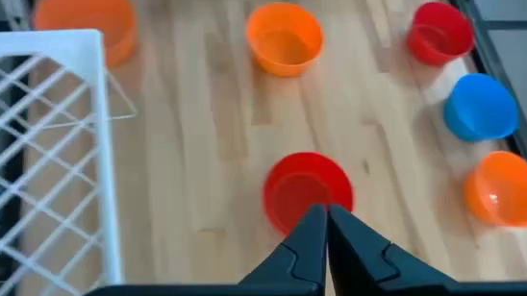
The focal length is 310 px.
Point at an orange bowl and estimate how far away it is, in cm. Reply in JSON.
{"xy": [504, 187], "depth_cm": 50.9}
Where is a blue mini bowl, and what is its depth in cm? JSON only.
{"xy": [481, 110], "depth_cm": 54.6}
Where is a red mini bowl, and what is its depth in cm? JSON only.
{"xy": [308, 182], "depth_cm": 45.0}
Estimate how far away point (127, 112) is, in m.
0.430
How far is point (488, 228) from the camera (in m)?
0.491
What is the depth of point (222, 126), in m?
0.453
